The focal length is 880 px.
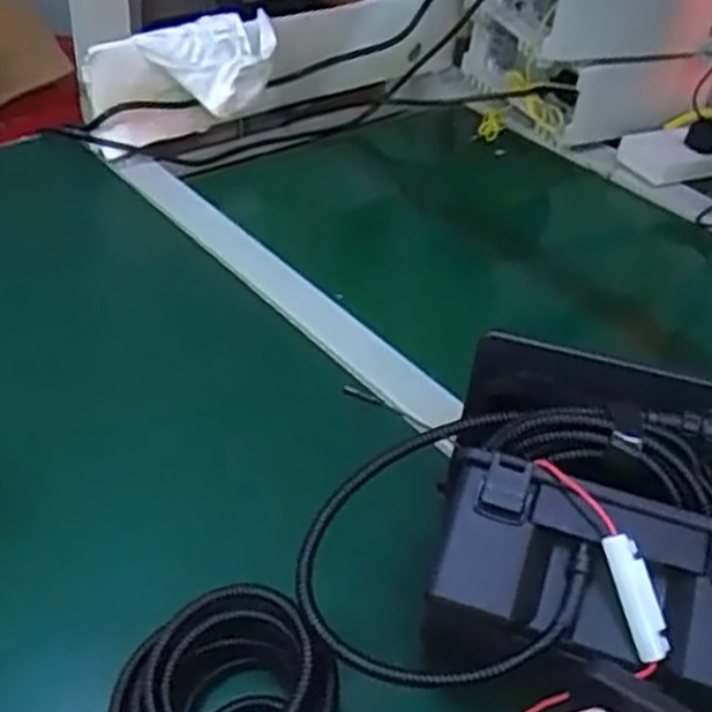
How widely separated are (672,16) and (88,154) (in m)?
0.604

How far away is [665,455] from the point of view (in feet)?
1.437

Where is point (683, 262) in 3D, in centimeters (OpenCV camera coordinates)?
(38.7, -11.0, 103.4)

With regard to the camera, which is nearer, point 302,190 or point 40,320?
point 40,320

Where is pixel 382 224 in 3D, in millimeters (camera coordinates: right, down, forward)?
(32, -160, 1069)

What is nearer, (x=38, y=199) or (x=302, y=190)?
(x=38, y=199)

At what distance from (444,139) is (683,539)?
71.2 cm

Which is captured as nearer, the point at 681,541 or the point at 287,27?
the point at 681,541

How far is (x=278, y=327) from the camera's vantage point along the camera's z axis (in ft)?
2.397

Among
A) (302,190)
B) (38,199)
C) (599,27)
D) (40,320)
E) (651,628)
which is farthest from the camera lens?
(302,190)

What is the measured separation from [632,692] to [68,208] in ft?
1.948

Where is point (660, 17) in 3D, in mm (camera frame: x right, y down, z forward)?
(311, -345, 891)

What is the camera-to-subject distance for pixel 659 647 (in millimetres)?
396

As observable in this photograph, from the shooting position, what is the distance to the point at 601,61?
907 millimetres

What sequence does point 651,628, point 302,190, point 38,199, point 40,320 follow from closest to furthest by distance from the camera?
1. point 651,628
2. point 40,320
3. point 38,199
4. point 302,190

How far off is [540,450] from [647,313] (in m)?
0.717

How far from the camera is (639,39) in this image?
0.902 m

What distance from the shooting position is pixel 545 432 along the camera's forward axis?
0.443m

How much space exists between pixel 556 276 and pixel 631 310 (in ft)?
0.425

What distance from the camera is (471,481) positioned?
17.38 inches

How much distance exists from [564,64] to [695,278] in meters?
0.324

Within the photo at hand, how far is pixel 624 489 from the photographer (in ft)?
1.427

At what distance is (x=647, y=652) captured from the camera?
1.305 ft
